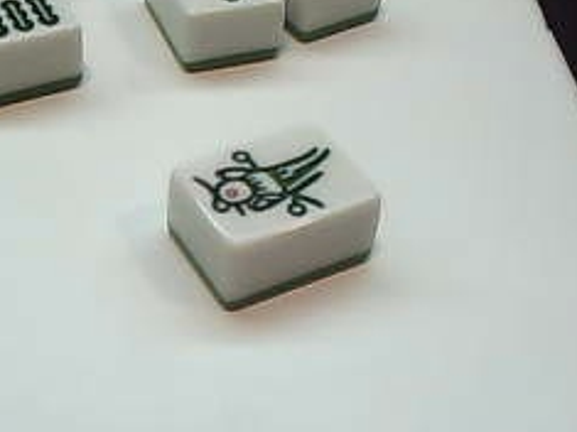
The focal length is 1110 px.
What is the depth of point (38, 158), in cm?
30.8
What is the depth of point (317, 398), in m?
0.248
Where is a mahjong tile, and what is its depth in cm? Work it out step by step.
Pixel: (273, 212)
Edges: (182, 247), (362, 177)
Size in pixels = √((362 − 182)² + (247 − 177)²) = 193 px
True size ≈ 4.7 cm
Distance from the camera = focal length × true size ÷ size in pixels = 1110 × 4.7 ÷ 193 = 27.0 cm
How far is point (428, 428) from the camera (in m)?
0.242
